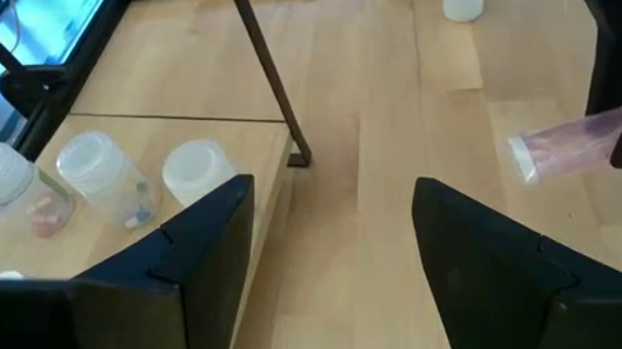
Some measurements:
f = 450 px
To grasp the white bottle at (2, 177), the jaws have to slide left.
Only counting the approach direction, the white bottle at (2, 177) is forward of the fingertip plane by 13 cm.
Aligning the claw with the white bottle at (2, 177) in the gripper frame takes 18 cm to the left and 6 cm down.
